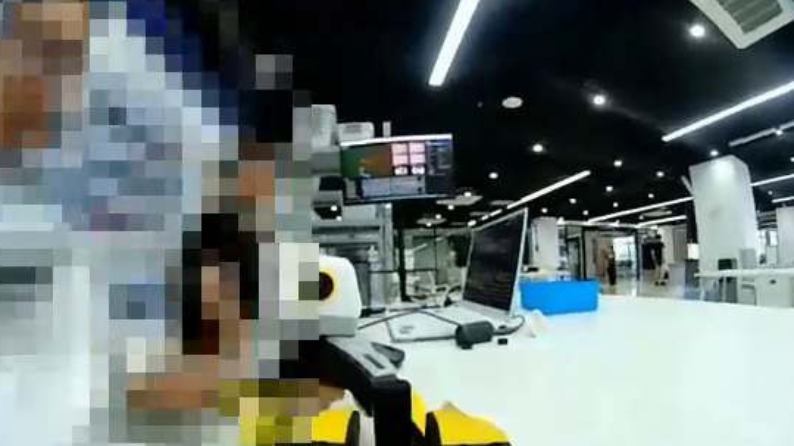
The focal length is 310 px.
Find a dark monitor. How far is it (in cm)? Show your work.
Location: (410, 165)
Opposite edges: (341, 173), (451, 165)
Size in pixels = √((451 - 341)² + (173 - 165)²) = 110 px
Physical size ≈ 58.7 cm
Distance from the camera = focal length · physical size / size in pixels = 310 · 58.7 / 110 = 165.4 cm
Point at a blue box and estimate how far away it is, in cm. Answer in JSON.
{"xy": [549, 296], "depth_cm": 83.8}
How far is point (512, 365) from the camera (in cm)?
43.5
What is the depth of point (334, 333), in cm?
21.8
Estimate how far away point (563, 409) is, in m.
0.265
